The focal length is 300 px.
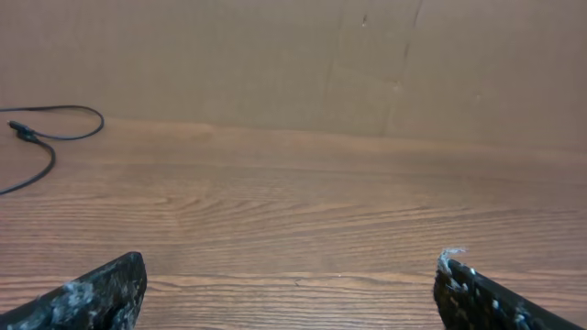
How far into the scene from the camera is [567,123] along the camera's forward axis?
0.71 meters

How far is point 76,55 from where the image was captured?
0.52 metres

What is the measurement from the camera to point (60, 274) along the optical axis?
0.27 m

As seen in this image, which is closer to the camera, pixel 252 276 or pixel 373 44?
pixel 252 276

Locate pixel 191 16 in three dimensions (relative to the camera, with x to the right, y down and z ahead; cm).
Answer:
(-17.8, -25.6, 50.9)

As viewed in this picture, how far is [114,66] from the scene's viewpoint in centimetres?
53.2

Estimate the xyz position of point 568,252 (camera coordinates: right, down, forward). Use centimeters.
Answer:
(36.1, 11.4, 38.9)

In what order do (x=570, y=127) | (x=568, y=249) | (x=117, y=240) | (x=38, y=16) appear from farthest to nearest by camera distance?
(x=570, y=127) > (x=38, y=16) > (x=568, y=249) > (x=117, y=240)

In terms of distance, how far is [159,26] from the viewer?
510 mm

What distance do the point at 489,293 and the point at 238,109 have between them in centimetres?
56.9

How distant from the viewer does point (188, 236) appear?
0.33 metres

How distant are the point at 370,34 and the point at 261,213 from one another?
401 millimetres

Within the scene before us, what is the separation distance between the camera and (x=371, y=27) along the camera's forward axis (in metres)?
0.55

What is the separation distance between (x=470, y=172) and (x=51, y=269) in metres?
0.63

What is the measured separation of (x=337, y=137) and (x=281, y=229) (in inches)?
12.36

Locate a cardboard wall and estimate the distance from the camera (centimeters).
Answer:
(367, 64), 58.6 centimeters

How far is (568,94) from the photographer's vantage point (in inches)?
26.50

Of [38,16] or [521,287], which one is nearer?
[521,287]
